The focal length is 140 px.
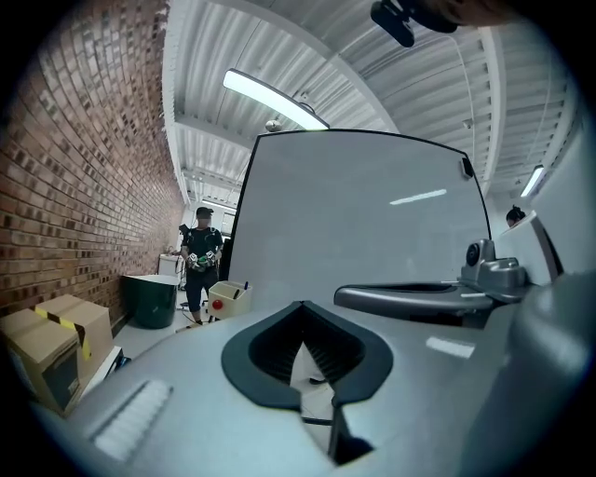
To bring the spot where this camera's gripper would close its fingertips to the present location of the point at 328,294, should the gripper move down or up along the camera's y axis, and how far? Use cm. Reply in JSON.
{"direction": "down", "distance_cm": 14.1}

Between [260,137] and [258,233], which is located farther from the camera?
[260,137]

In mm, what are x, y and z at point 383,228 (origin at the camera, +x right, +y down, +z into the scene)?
(303, -29, 460)

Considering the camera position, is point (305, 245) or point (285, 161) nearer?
point (305, 245)

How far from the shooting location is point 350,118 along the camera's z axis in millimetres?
1543

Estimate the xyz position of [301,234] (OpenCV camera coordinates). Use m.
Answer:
(0.009, -0.009, 0.505)

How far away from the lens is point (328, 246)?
0.480m

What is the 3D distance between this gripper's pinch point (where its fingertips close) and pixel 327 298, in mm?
375

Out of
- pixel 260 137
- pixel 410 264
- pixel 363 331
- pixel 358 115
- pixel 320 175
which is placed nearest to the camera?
pixel 363 331

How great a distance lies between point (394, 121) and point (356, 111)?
1.683 feet

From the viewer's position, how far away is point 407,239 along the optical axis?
17.13 inches

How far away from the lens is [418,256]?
1.363 feet

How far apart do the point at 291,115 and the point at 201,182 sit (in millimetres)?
2894

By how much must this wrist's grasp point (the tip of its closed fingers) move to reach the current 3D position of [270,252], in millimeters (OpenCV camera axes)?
(-112, 6, 399)

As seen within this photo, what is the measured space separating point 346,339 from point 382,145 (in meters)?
0.761

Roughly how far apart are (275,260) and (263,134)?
2.221 ft

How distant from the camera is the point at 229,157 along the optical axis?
2.520 m

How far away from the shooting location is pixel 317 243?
488mm

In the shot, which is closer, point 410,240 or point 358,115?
point 410,240

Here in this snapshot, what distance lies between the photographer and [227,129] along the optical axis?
5.986 ft

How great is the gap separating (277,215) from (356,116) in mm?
2024

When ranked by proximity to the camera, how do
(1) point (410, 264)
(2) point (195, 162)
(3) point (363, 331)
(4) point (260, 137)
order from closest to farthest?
(3) point (363, 331) → (1) point (410, 264) → (4) point (260, 137) → (2) point (195, 162)

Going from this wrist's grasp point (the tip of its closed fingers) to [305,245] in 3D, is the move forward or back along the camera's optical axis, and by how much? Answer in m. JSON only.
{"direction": "forward", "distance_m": 0.384}

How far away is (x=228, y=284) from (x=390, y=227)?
2.109ft

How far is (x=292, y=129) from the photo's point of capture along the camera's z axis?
1.894 meters

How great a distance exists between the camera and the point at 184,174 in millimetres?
2634

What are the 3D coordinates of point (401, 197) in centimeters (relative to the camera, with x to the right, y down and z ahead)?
(40.4, -15.2, 46.8)
